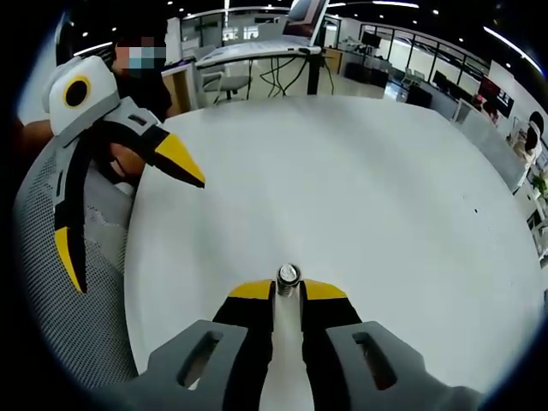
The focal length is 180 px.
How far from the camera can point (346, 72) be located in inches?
146.31

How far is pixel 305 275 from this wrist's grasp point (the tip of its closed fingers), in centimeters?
3.9

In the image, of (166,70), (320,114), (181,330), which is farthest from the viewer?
(166,70)

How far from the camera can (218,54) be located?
0.298 metres

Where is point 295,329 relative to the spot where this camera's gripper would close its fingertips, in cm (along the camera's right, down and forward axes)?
(0.9, 4.7, 0.1)

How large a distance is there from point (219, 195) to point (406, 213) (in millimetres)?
250

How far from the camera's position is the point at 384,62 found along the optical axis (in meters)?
3.273

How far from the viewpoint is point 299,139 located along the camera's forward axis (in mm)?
301

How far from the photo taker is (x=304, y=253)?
0.569 ft

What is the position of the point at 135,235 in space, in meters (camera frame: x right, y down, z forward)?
(-0.186, 0.043, 0.174)

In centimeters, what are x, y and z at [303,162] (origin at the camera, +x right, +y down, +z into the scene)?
(3.3, -5.8, 26.0)

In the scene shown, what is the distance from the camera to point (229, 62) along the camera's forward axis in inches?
11.20

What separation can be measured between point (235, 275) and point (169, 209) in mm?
124

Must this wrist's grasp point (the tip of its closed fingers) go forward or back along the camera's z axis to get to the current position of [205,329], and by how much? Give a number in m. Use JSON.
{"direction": "back", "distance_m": 0.075}

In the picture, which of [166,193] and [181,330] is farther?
[166,193]

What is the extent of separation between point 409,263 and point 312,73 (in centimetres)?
59.8

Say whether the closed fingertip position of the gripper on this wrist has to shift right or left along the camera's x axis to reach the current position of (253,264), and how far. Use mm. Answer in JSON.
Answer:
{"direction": "left", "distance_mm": 30}

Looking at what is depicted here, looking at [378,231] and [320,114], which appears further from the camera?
[320,114]

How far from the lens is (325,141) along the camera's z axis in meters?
0.299

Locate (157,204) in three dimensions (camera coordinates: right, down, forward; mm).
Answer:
(-167, 3, 206)

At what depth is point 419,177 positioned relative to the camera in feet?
0.838

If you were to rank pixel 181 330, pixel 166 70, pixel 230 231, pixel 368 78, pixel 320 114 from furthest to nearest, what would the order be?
pixel 368 78 > pixel 166 70 > pixel 320 114 > pixel 230 231 > pixel 181 330

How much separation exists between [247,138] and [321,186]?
160 mm

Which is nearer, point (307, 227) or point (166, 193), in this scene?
point (307, 227)

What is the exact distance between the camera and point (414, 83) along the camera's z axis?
3002 millimetres

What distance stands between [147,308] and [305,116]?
427 millimetres

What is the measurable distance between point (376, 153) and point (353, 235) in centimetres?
18.5
